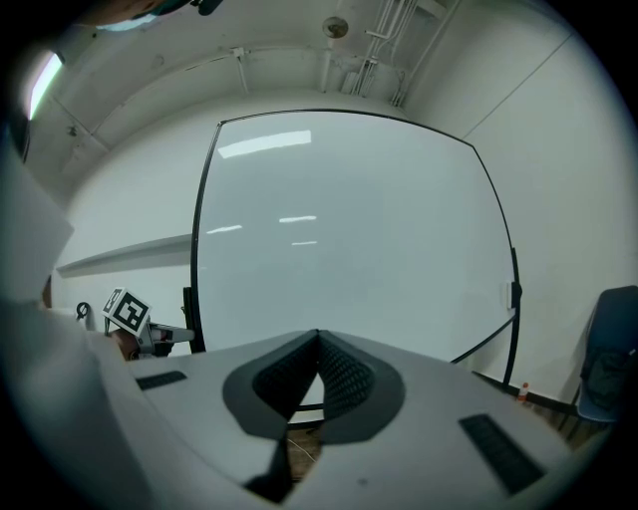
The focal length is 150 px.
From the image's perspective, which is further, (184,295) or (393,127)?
(393,127)

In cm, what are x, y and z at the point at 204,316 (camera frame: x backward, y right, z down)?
(-28.7, -27.2, 14.6)

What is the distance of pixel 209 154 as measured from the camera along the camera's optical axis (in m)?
0.354

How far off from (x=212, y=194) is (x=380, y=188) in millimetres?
440

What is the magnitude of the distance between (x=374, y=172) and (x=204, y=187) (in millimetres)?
466

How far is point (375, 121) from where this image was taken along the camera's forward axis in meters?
0.388

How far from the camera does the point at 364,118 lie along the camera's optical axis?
1.294 ft

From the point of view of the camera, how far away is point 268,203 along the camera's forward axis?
33.7 cm

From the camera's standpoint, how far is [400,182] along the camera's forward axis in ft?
1.164

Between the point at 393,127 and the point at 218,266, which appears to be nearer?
the point at 218,266

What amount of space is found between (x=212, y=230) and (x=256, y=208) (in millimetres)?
122

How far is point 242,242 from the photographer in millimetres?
319

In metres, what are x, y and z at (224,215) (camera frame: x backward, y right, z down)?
(-0.325, -0.234, -0.094)

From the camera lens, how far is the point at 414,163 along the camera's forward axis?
0.362 m

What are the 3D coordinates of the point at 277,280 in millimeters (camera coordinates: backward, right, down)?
(-312, -92, 56)

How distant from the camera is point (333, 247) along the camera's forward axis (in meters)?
0.330

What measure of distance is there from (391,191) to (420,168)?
0.455ft

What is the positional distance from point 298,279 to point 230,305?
165 millimetres

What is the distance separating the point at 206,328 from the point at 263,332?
144 mm

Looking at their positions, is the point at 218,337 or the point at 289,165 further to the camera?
the point at 289,165

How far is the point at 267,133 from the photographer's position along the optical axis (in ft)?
1.235
